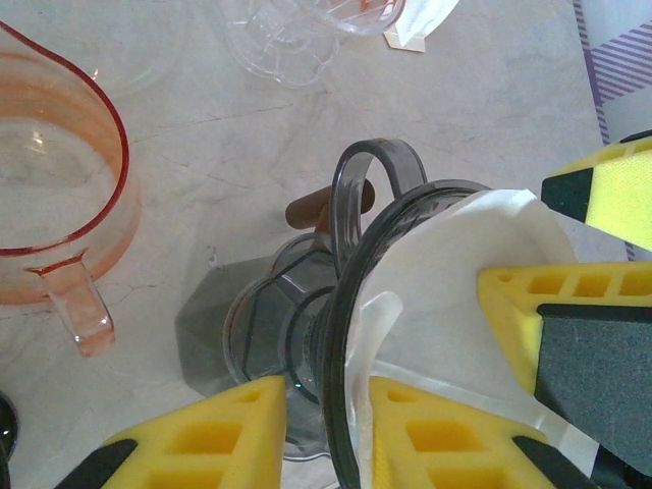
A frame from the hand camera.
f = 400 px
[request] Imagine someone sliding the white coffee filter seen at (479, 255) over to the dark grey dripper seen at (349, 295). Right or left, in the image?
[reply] left
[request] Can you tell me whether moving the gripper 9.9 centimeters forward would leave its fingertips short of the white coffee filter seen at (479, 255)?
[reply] no
